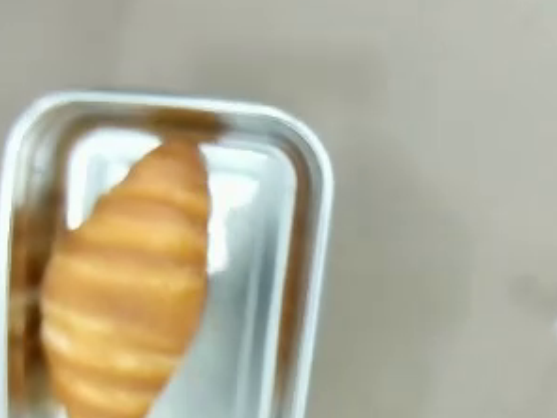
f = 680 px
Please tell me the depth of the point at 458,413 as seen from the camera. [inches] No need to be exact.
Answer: Around 13 inches.
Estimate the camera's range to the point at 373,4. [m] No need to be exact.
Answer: Depth: 0.32 meters.
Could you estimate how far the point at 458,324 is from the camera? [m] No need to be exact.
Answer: The point at 458,324 sits about 0.33 meters away.
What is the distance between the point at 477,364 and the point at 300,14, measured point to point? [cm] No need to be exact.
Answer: Roughly 19 centimeters in a straight line.
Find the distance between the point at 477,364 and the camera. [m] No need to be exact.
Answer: Maybe 0.33 meters.
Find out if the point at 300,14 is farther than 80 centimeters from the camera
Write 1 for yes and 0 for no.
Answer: 0
